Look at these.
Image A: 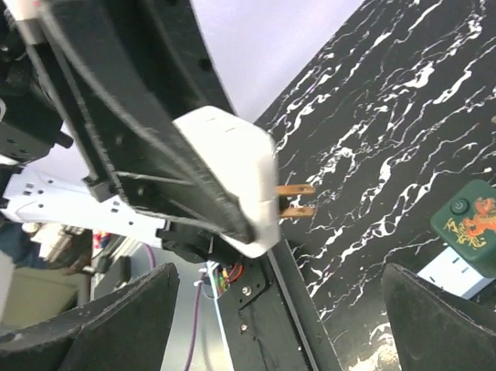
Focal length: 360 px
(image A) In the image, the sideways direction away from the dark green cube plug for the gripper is left.
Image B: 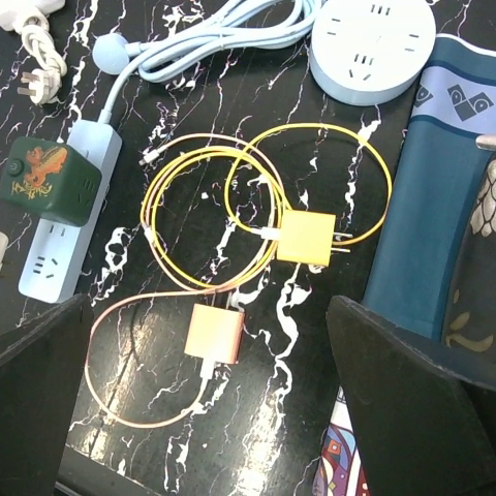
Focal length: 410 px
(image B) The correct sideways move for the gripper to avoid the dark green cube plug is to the right.
